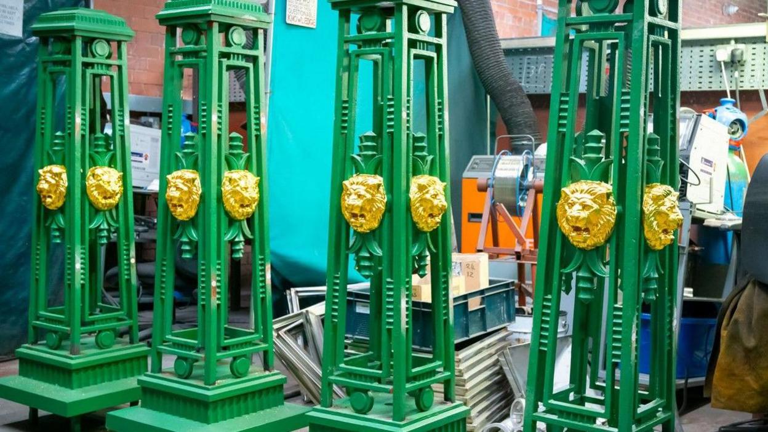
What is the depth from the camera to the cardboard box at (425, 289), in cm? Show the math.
Edges: (412, 288), (465, 288)
True size across the line of sight: about 26.9 cm
Size in the image = 465 - 412 = 53 px
Focal length: about 950 px
Distance = focal length * true size / size in the image = 950 * 26.9 / 53 = 482.2 cm
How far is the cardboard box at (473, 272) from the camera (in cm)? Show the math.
Edges: (470, 253), (470, 292)
True size across the line of sight: about 19.9 cm
Size in the image = 292 - 253 = 39 px
Distance = focal length * true size / size in the image = 950 * 19.9 / 39 = 484.7 cm
